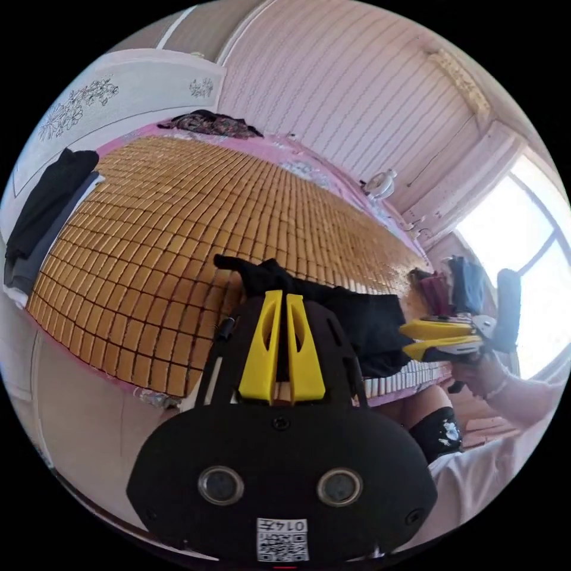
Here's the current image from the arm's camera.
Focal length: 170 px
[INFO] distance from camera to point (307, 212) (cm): 50
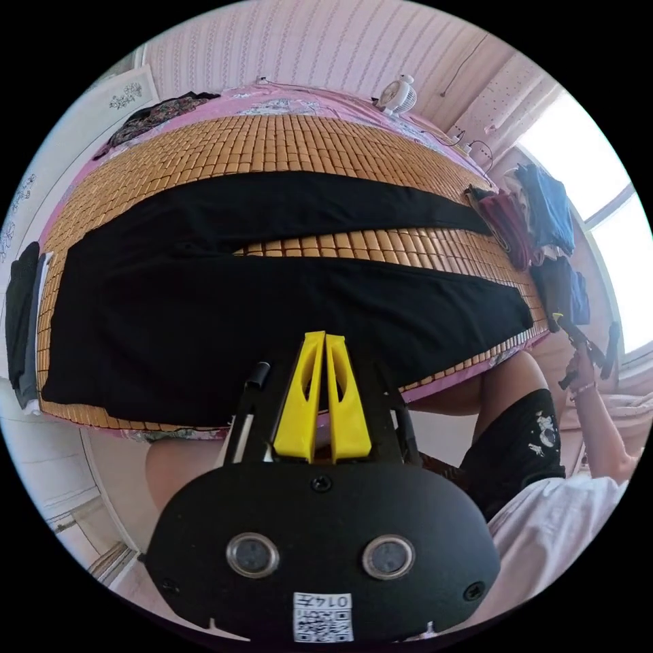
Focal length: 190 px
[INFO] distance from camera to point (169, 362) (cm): 15
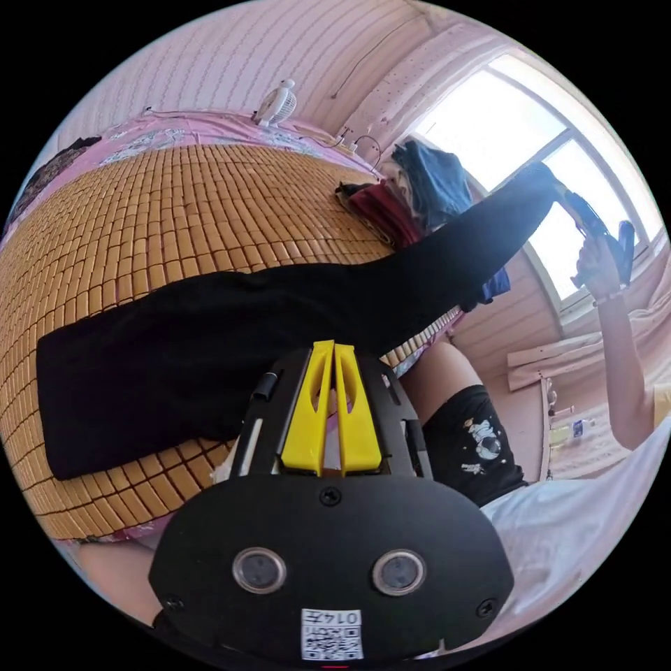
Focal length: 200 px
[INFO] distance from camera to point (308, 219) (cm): 37
